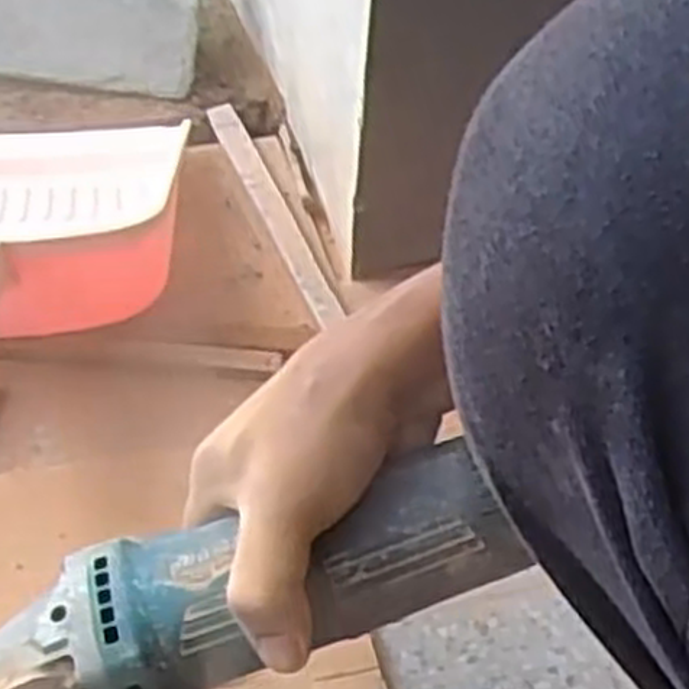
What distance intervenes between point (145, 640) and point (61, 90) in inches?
21.07

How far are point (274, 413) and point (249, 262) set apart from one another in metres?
0.340

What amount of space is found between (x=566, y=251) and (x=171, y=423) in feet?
1.559

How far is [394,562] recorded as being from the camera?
0.414 meters

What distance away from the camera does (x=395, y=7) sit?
0.625 m

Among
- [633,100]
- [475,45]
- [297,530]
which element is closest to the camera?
[633,100]

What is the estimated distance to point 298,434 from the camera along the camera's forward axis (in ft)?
1.327

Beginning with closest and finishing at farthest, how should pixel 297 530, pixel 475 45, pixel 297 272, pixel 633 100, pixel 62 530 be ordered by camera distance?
pixel 633 100
pixel 297 530
pixel 62 530
pixel 475 45
pixel 297 272

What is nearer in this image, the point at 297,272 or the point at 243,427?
the point at 243,427

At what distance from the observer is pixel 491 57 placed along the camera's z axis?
0.673 metres

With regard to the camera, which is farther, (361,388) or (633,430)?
(361,388)

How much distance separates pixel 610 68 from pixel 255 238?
578mm

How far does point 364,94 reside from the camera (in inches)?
25.81

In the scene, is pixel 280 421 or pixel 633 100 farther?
pixel 280 421

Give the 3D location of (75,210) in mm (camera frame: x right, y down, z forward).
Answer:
(-175, -86, 751)

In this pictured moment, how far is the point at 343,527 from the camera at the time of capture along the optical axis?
0.415m

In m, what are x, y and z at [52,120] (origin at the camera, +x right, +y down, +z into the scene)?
(-0.207, -0.157, 0.825)

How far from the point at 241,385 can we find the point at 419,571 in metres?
0.269

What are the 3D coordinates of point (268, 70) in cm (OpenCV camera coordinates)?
(-5.6, -20.3, 86.3)

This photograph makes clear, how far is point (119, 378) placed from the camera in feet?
2.192

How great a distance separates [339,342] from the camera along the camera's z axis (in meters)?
0.420

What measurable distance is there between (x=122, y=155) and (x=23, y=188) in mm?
81

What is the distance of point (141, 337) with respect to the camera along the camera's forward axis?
68.5 cm
